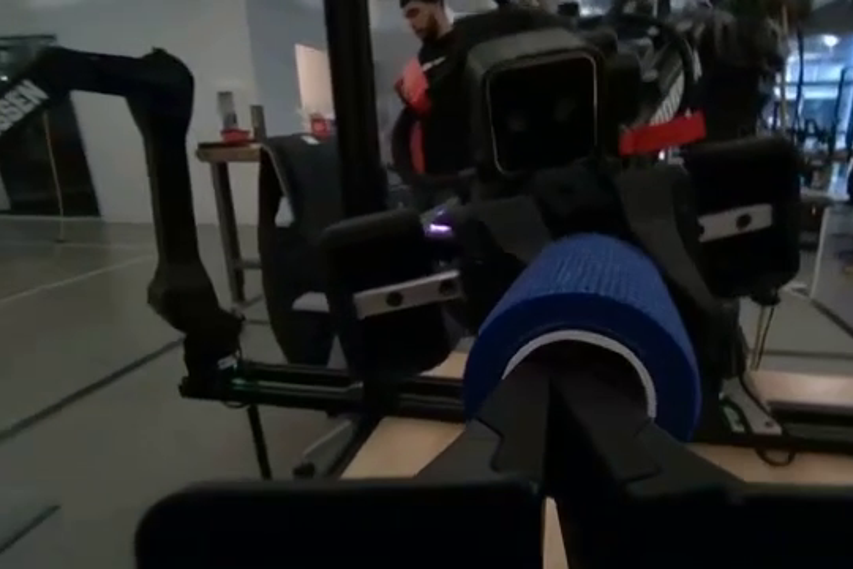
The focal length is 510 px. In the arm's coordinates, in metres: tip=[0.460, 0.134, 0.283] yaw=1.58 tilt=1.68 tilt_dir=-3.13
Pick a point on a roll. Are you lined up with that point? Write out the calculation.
Roll: at (594, 308)
Where the gripper would land, going straight down: (544, 374)
Gap right in the image ≈ 0.010 m
Gap up in the image ≈ -0.005 m (measured in the arm's xy plane; from this camera angle, the point appears above the landing spot)
Image right, in the arm's axes = (cos(yaw), sin(yaw)) = (cos(1.58), sin(1.58)) = (-0.009, 1.000)
Image up, in the arm's axes = (-sin(yaw), cos(yaw)) = (-1.000, -0.009)
Move = gap right × image right + gap up × image up = 0.010 × (-0.009, 1.000) + (-0.005) × (-1.000, -0.009) = (0.005, 0.010) m
Target = tip + move = (0.460, 0.134) + (0.005, 0.010) = (0.465, 0.144) m
Distance to move = √(0.005² + 0.010²) = 0.011 m
Lined up (within 0.02 m)? 0.011 < 0.02, so yes
